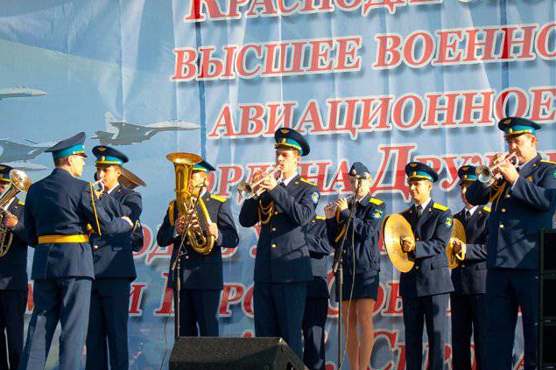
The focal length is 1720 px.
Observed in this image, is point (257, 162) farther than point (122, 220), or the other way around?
point (257, 162)

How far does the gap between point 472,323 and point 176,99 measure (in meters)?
3.84

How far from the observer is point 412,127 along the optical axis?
1647 centimetres

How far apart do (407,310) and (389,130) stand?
1972 mm

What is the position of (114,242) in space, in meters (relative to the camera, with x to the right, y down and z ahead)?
(-1.39, 0.49, 14.58)

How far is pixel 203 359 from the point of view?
35.4 feet

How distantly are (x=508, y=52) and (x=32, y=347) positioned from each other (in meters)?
5.98

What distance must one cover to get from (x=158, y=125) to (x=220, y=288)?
10.6 ft

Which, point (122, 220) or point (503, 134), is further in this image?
point (503, 134)

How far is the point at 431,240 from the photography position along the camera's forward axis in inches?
597

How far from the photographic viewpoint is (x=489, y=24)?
1619 centimetres

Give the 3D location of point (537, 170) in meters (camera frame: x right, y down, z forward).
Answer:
(1.87, -0.11, 12.39)

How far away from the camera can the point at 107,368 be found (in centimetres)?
1457

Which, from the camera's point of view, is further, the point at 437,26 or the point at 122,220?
the point at 437,26

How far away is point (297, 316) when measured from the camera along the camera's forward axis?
44.3ft

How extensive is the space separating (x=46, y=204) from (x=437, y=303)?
4222 mm

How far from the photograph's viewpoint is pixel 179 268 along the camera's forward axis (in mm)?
14744

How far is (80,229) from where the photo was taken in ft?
41.4

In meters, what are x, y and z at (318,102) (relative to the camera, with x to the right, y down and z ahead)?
(0.40, -0.81, 16.91)

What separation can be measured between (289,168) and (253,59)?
11.4 ft

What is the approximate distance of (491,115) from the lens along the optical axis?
16144 mm
